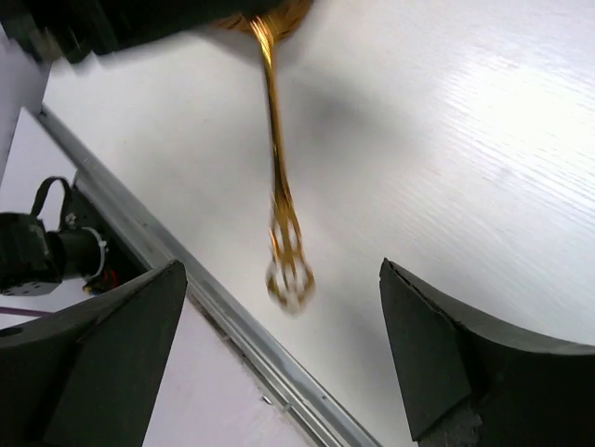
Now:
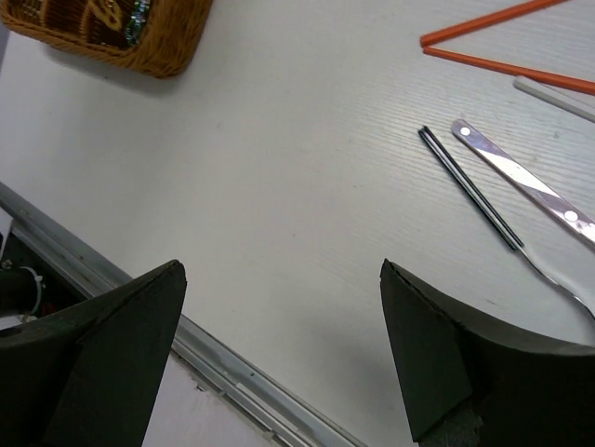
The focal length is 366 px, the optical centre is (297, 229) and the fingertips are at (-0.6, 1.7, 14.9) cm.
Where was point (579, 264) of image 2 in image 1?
out of view
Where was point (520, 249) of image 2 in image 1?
out of view
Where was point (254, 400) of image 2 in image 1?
[321, 423]
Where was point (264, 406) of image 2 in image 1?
[331, 430]
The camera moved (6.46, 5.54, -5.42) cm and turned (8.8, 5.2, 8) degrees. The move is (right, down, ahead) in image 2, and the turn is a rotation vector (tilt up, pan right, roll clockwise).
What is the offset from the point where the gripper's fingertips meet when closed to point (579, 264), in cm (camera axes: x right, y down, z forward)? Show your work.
In image 1: out of view, so can't triangulate
Depth ≈ 24.6 cm
Right of the camera ≈ 19.3 cm
Down from the camera ≈ 2.4 cm
Offset = (right, down, depth) − fingertips = (19.3, 2.4, 24.6) − (-0.6, 1.7, 14.9) = (19.9, 0.7, 9.7) cm
Would the fingertips close on that exact spot? no
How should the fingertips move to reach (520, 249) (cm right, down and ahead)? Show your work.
In image 1: out of view, so can't triangulate
Depth ≈ 25.5 cm
Right of the camera ≈ 15.7 cm
Down from the camera ≈ 1.4 cm
Offset = (right, down, depth) − fingertips = (15.7, 1.4, 25.5) − (-0.6, 1.7, 14.9) = (16.3, -0.3, 10.6) cm
Would the fingertips close on that exact spot? no
